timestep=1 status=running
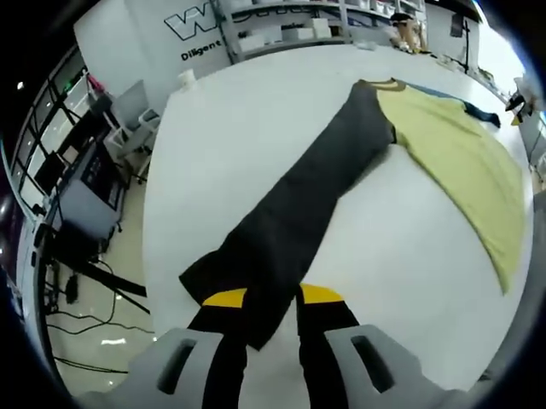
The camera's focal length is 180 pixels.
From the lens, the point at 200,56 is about 159.0 cm away.
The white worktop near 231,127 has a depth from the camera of 28.0 cm.
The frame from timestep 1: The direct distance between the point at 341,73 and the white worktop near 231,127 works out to 33.9 cm.
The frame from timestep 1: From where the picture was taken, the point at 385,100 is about 24.8 cm away.
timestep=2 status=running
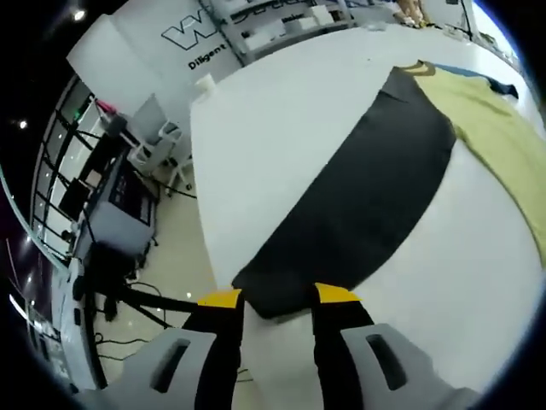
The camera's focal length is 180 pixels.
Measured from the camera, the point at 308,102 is 28.0 cm away.
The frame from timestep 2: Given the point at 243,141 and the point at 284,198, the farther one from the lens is the point at 243,141.
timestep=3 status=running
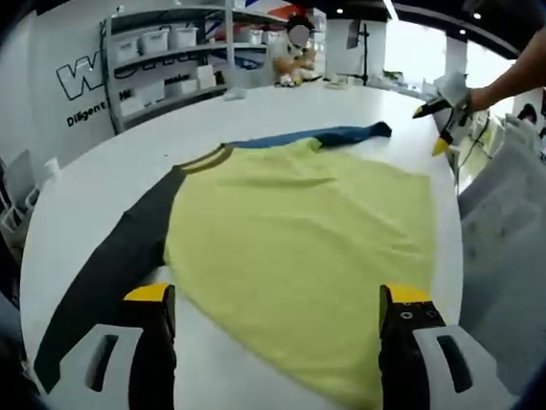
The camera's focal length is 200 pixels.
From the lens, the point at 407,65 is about 348.2 cm away.
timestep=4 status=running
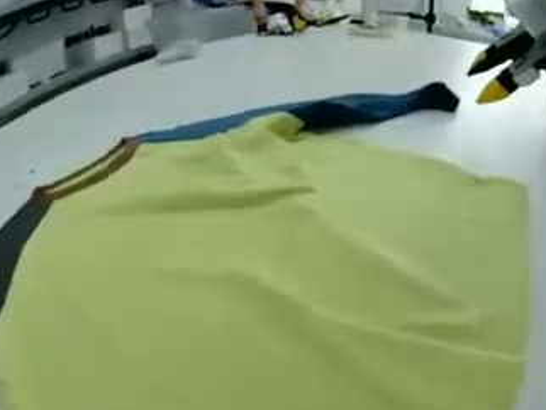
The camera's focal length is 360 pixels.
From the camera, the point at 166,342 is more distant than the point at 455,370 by 2.9 cm.
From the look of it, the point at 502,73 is 36.7 cm from the camera.
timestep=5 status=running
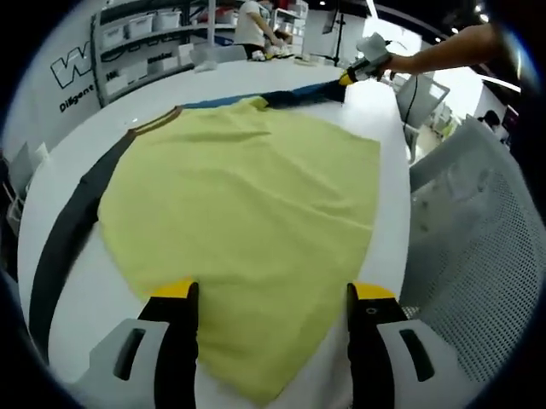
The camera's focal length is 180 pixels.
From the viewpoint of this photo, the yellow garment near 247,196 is 17.2 cm away.
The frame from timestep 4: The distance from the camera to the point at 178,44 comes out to 99.0 cm.
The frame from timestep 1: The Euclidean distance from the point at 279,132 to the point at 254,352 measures 25.7 cm.
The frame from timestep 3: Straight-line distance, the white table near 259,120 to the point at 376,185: 41.7 cm.
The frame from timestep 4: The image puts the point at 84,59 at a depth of 206.1 cm.
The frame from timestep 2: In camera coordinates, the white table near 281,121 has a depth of 28.0 cm.
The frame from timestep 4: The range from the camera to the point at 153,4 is 261.1 cm.
